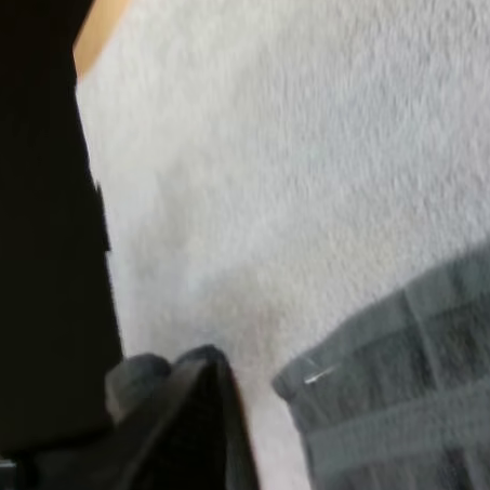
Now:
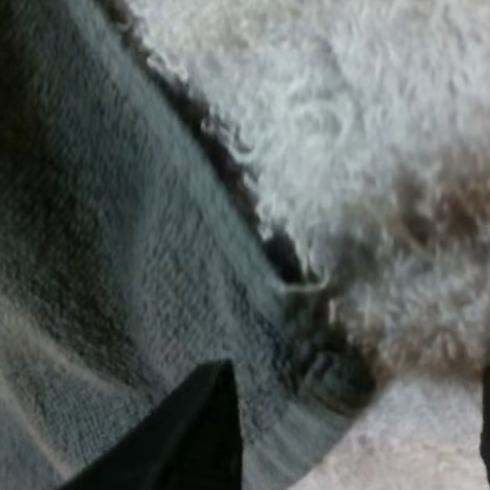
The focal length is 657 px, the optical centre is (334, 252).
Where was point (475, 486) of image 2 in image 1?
out of view
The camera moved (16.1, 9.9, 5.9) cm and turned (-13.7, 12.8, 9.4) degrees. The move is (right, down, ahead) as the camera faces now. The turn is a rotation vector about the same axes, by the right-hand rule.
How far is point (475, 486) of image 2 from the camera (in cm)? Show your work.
In image 1: out of view, so can't triangulate
Estimated depth ≈ 13.3 cm
